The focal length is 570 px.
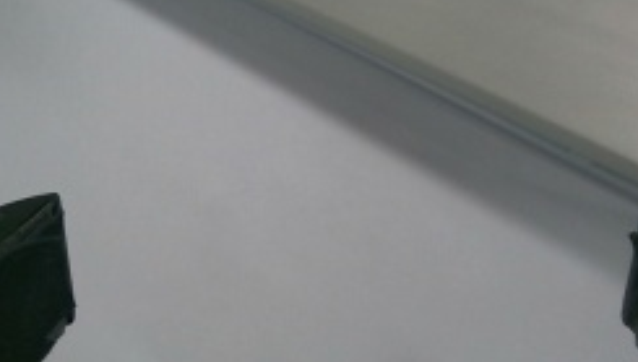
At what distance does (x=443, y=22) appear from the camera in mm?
270

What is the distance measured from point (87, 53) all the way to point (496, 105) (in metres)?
0.198

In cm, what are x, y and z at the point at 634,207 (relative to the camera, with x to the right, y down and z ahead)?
(12.0, 1.0, 21.9)

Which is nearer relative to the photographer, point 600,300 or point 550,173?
point 600,300

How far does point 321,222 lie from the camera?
216 millimetres

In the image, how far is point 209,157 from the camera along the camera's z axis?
0.236m

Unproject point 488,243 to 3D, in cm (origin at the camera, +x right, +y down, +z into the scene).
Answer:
(6.2, 2.3, 21.0)

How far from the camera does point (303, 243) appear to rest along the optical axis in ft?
0.688

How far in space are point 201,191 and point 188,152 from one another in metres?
0.023

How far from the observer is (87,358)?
7.16 inches

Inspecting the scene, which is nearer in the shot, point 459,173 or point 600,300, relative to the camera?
point 600,300

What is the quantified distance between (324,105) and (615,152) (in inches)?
4.66

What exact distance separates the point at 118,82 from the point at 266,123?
3.10 inches

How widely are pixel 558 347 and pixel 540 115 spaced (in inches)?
3.60

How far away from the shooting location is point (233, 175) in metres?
0.230

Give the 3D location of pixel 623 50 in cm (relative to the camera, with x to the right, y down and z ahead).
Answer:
(13.5, -5.8, 25.7)

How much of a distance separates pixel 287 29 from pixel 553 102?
0.133 m

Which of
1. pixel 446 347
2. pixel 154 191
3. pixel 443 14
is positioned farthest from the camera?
pixel 443 14

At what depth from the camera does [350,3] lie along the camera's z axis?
11.02 inches

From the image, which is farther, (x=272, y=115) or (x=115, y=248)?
(x=272, y=115)

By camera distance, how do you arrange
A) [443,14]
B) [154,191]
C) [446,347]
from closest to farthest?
[446,347] → [154,191] → [443,14]

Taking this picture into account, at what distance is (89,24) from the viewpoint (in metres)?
0.296

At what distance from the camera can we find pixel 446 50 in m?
0.256
